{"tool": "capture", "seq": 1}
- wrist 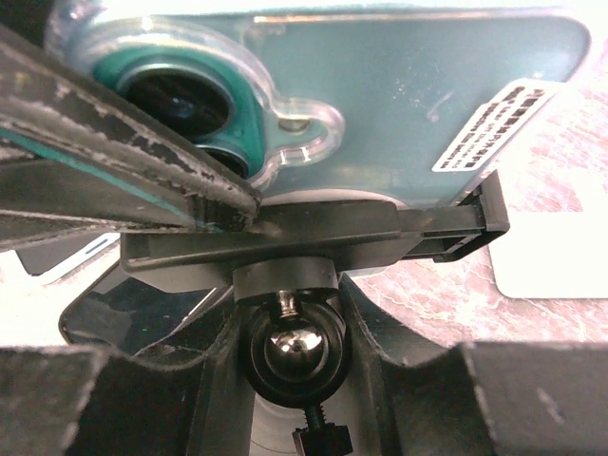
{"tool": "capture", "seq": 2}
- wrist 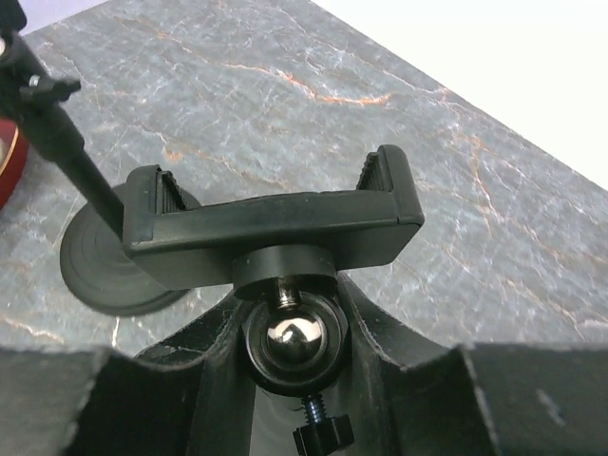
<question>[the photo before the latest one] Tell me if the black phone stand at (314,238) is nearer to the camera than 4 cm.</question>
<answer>No</answer>
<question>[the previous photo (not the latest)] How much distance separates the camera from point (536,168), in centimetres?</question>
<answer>30.9 cm</answer>
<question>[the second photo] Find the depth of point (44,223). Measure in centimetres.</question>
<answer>30.0 cm</answer>
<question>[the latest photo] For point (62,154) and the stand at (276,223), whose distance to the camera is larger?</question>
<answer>Point (62,154)</answer>
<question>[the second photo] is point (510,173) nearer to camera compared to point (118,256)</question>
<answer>No</answer>
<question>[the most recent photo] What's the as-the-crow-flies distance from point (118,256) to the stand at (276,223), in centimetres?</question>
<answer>22.5 cm</answer>
